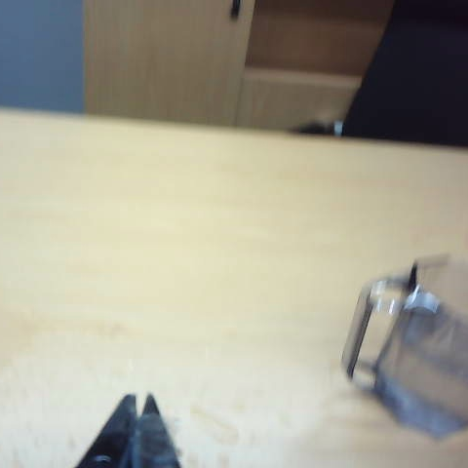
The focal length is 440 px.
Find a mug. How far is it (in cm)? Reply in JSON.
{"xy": [423, 352], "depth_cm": 27.5}
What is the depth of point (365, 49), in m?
1.714
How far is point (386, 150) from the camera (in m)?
0.891
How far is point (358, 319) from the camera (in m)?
0.288
